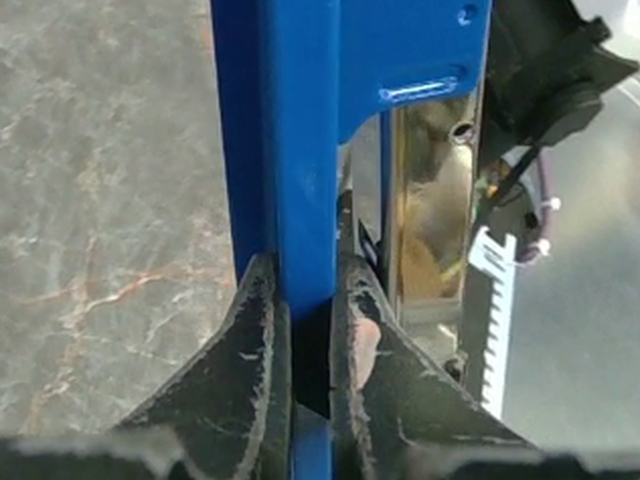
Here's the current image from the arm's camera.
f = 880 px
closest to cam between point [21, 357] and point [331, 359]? point [331, 359]
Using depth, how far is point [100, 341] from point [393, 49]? 28.2 cm
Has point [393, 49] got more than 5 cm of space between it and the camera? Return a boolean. true
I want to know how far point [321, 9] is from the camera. 9.2 cm
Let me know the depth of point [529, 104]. 46.8 cm
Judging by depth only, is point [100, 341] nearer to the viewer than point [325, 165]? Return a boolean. false
